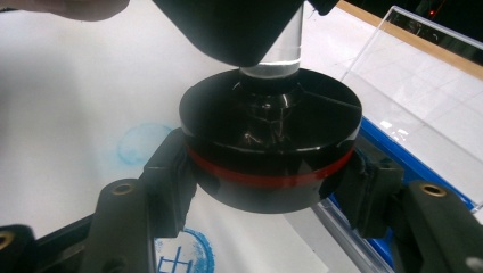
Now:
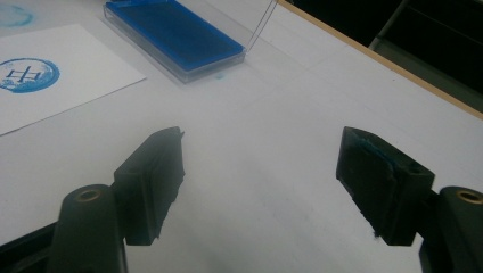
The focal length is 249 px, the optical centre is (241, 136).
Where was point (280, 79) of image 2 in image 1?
out of view
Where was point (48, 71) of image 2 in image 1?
[200, 256]
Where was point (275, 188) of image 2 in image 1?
out of view
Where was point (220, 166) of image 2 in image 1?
out of view
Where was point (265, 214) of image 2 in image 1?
out of view
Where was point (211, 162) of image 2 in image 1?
out of view
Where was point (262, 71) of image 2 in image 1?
out of view
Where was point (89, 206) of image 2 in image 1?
on the gripper
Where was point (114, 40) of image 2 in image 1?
hidden
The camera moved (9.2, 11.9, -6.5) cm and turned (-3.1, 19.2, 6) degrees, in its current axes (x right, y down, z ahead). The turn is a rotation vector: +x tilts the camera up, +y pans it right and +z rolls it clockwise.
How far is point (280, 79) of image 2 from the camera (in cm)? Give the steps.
Match in image 1: out of view, so can't triangulate
Depth by eye ≈ 28.3 cm
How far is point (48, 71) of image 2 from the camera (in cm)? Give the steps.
Match in image 1: (200, 256)
Lens distortion: small
Corrected for the turn = (200, 256) rotated by (3.1, -19.2, -6) degrees = (122, 260)
Disparity in y = 260 − 71 = 189 px
Pixels from centre = 260 − 136 = 124 px
Depth = (focal length × move down − pixels from centre × move ahead) / disparity = (249 × 11.9 − 124 × (-6.5)) / 189 = (2963.1 − (-806)) / 189 = 3769.1 / 189 = 19.9 cm
